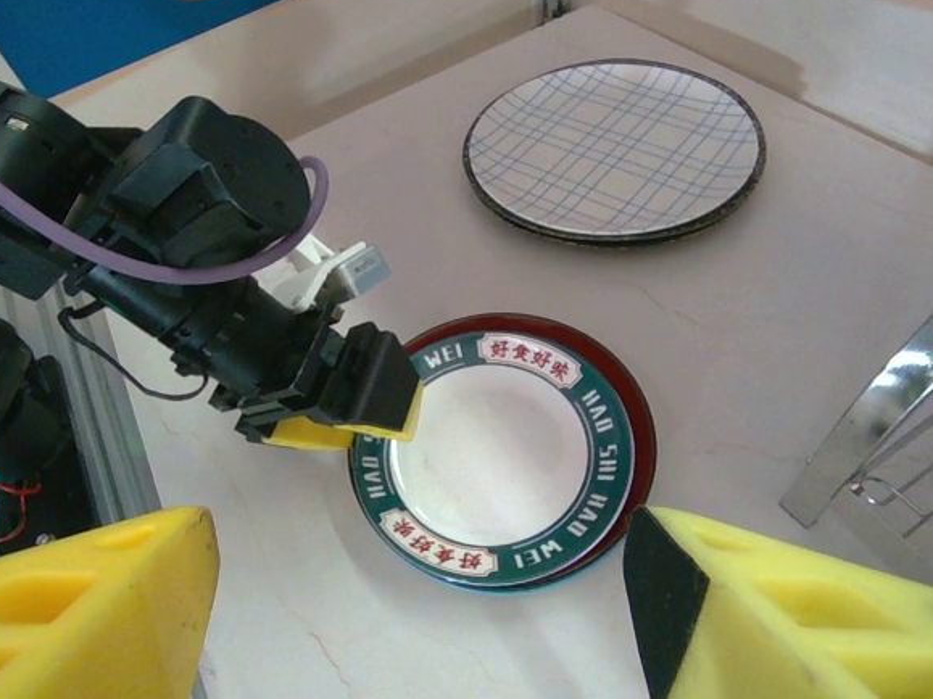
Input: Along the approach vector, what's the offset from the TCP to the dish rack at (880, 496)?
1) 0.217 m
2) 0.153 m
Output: 1) 0.217 m
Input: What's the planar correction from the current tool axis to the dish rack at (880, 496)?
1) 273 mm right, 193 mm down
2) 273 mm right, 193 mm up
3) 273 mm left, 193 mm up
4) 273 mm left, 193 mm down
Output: 1) 273 mm right, 193 mm down
